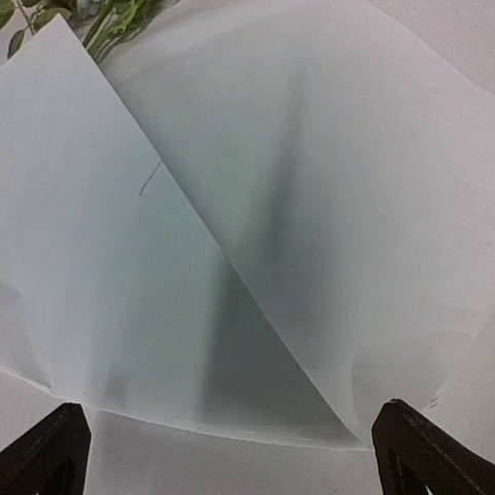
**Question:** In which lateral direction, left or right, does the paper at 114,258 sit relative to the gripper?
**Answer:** left

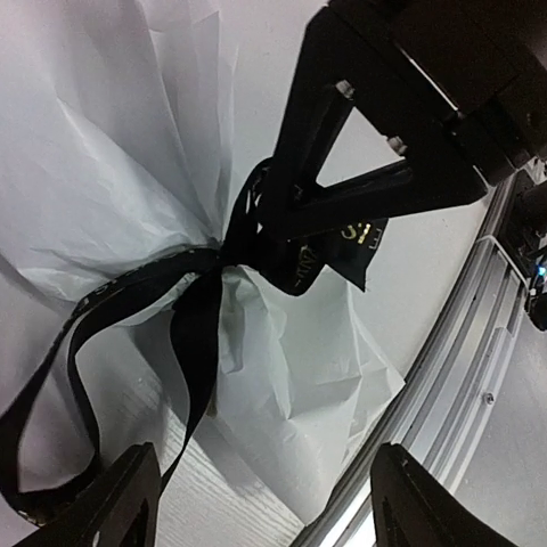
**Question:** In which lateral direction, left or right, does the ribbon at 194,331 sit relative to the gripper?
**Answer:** left

